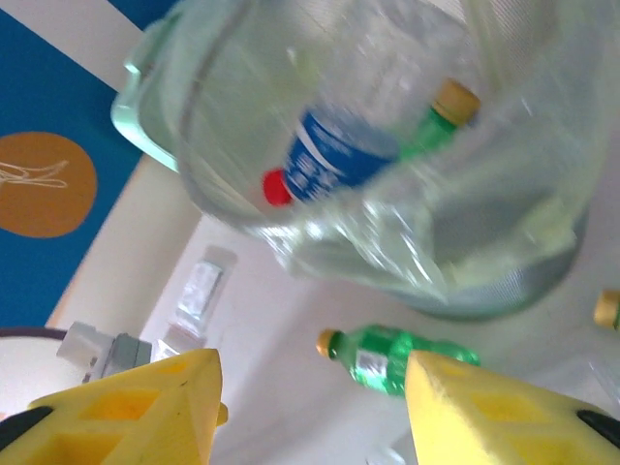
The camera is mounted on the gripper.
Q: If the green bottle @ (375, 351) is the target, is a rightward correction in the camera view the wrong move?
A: No.
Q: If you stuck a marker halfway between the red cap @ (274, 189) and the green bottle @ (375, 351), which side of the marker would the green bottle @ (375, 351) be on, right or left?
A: Right.
